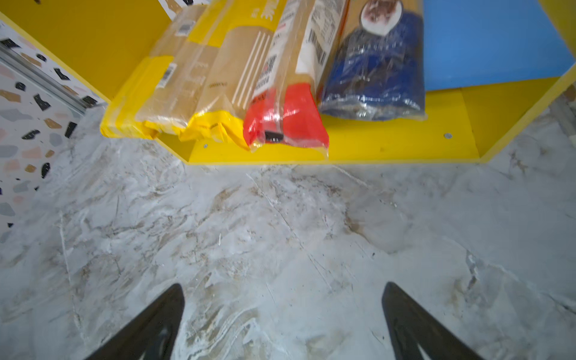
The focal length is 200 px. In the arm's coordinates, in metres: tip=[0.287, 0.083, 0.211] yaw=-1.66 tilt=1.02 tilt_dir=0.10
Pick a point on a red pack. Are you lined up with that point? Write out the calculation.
Red pack: pixel (286, 118)
Going straight down, the gripper lands at: (326, 299)
Error right in the picture ≈ 0.000 m
Error up in the picture ≈ 0.119 m
Picture right, in the arm's axes = (cos(yaw), sin(yaw)) = (cos(-1.66), sin(-1.66)) = (-0.089, -0.996)
Picture up, in the arm's axes = (-sin(yaw), cos(yaw)) = (0.996, -0.089)
Move = error right × picture right + error up × picture up = 0.000 × (-0.089, -0.996) + 0.119 × (0.996, -0.089) = (0.119, -0.011) m
Goal = tip + move = (0.287, 0.083) + (0.119, -0.011) = (0.406, 0.072) m
Length of the move = √(0.119² + (-0.011)²) = 0.120 m
Lined up (within 0.02 m)? 0.120 ≥ 0.02, so no
